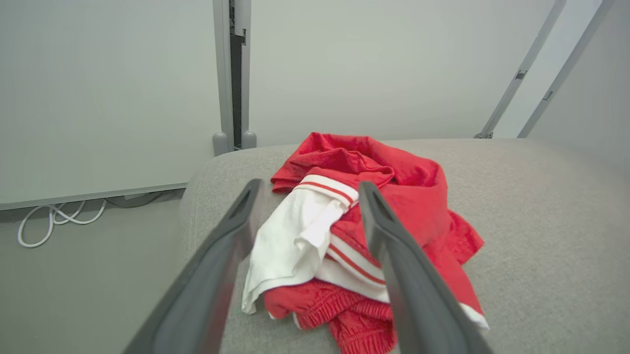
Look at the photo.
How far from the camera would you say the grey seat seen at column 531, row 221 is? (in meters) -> Roughly 0.327 m.
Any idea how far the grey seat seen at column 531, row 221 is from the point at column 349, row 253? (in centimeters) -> approx 33.1 cm
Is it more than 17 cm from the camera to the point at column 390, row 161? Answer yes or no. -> Yes
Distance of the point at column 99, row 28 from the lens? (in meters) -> It's 0.439 m away.
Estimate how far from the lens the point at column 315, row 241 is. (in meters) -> Its depth is about 0.158 m.
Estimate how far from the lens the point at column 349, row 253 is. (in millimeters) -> That's 162 mm.
